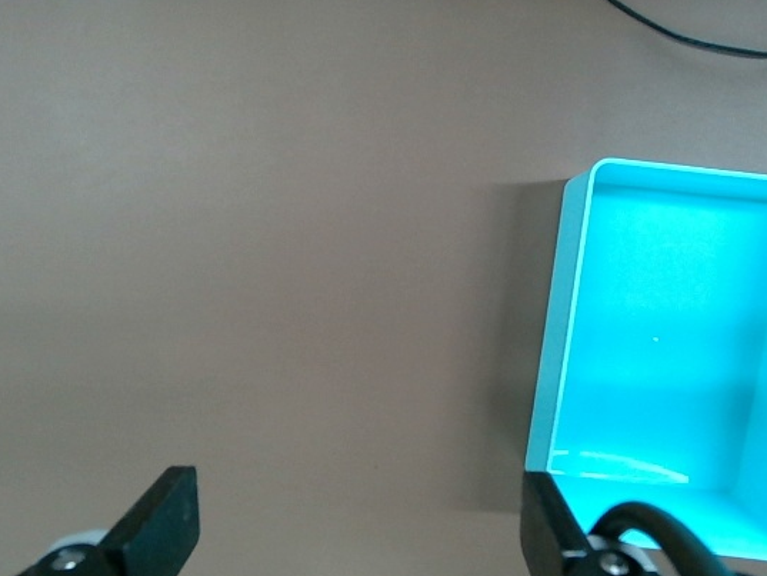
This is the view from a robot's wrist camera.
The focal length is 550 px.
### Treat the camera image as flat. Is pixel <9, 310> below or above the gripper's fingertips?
Above

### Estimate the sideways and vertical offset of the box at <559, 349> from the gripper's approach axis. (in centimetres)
14.6cm to the right, 3.3cm down

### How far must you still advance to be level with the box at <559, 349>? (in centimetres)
Roughly 29.6cm

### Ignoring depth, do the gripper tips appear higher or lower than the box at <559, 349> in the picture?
Lower

